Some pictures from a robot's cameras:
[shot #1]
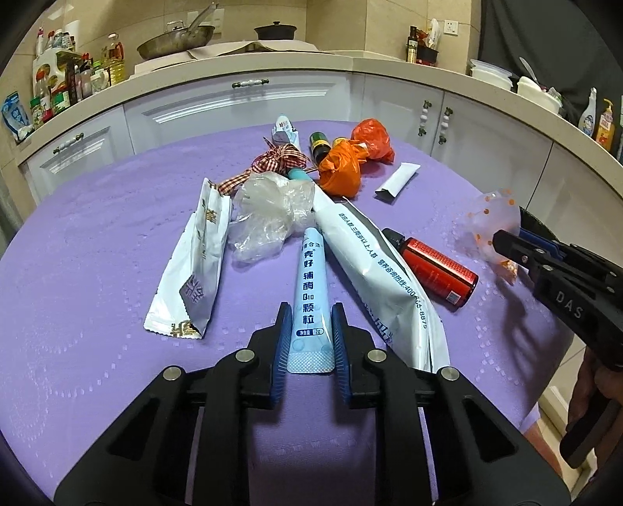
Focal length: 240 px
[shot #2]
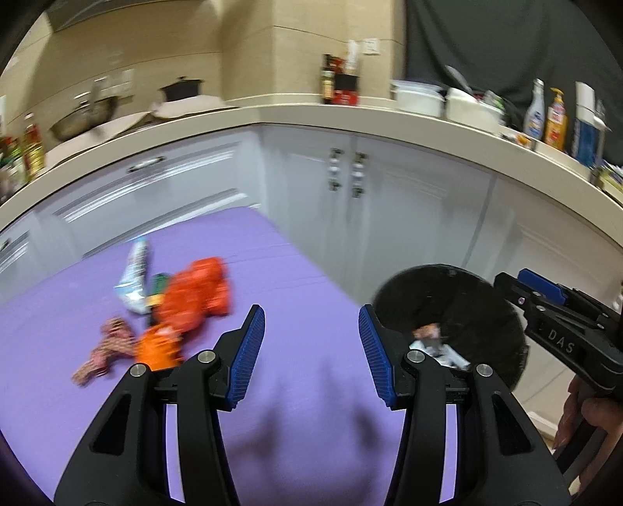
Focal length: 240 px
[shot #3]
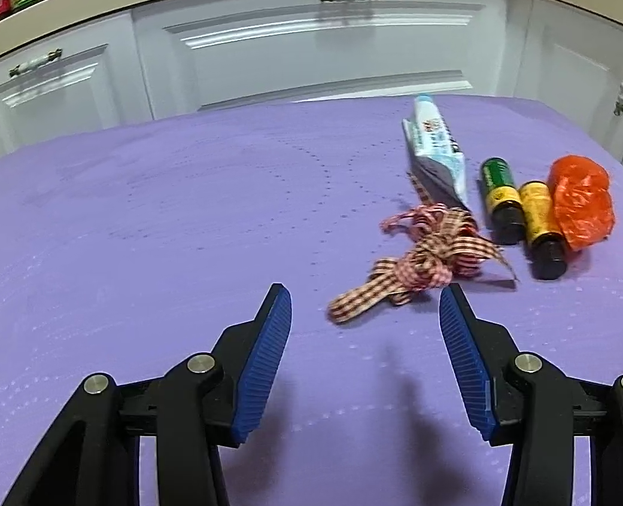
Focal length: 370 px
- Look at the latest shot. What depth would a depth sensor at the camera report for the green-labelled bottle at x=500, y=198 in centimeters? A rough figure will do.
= 22
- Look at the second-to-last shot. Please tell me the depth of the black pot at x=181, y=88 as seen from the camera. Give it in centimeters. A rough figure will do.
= 67
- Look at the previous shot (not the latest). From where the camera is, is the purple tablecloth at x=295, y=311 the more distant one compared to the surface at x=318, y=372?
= yep
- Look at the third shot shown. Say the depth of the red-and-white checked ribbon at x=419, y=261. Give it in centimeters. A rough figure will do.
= 18
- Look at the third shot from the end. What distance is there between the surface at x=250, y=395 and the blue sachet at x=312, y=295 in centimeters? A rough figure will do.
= 7
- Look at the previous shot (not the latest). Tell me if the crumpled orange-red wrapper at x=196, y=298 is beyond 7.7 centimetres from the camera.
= yep
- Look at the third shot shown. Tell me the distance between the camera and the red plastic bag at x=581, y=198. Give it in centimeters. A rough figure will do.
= 17
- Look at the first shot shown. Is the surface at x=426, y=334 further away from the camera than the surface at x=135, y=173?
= nope
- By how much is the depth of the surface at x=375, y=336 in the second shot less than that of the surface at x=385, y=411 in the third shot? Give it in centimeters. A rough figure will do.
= 7
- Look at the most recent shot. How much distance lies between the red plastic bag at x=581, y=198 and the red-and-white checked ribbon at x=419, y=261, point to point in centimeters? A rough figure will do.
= 11
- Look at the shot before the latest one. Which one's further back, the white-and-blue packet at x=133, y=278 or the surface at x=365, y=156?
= surface at x=365, y=156
